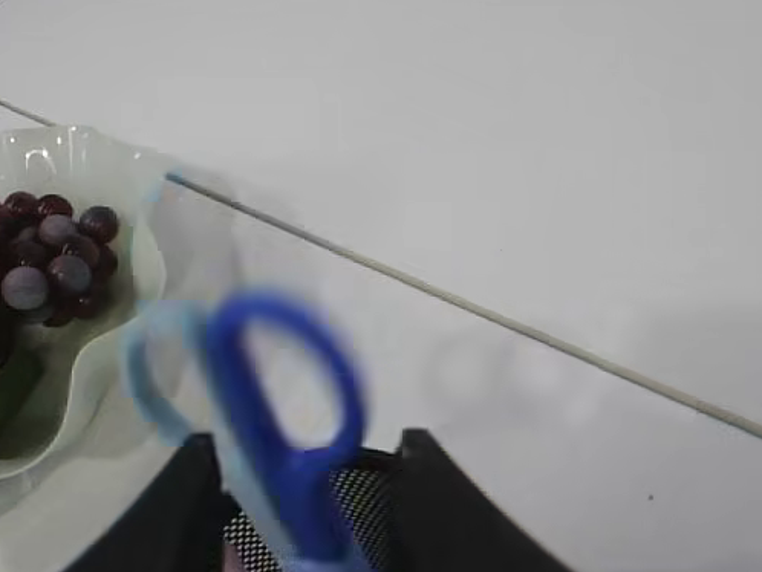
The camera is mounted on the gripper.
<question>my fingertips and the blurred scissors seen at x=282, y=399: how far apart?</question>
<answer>194 mm.</answer>
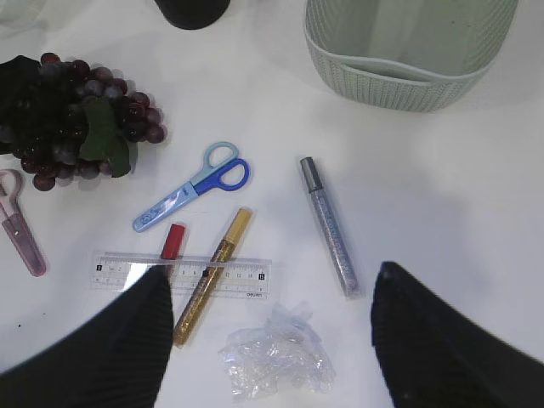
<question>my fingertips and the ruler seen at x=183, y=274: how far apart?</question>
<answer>268 mm.</answer>
